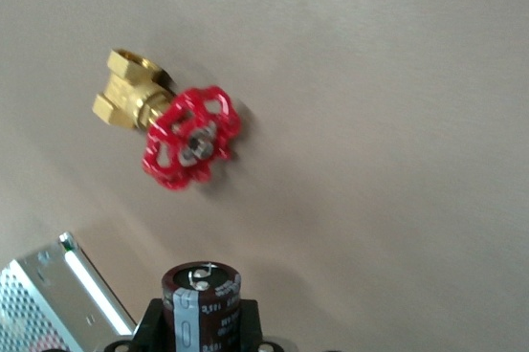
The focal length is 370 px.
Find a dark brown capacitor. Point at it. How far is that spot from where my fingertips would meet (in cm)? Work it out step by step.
Where the fingertips would meet: at (202, 333), depth: about 16.4 cm
Dark brown capacitor: at (201, 329), depth: about 13.0 cm
Ahead = object depth - fingertip depth = 13.0 - 16.4 = -3.4 cm
Right of the fingertips: about 0.2 cm
Down from the fingertips: about -1.4 cm
Straight-line distance = sqrt(ahead^2 + right^2 + down^2) = sqrt((-3.4)^2 + 0.2^2 + (-1.4)^2) = 3.7 cm
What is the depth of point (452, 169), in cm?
15.8
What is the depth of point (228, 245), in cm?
20.7
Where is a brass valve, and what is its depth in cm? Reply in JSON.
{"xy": [171, 128], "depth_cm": 15.2}
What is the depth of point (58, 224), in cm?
25.1
